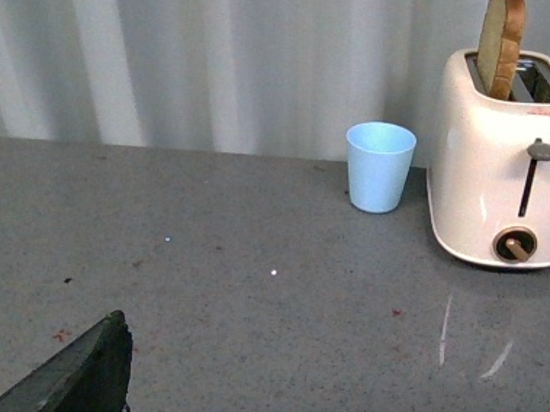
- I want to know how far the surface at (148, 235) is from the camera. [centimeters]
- 63.2 centimeters.
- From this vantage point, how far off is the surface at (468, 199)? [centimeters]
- 53.1 centimeters.
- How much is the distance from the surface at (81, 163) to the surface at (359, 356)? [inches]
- 19.1 inches.
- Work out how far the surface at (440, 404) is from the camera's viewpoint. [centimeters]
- 42.5 centimeters.
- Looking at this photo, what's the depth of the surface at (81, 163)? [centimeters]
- 78.6 centimeters.
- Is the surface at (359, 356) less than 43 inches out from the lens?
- Yes.
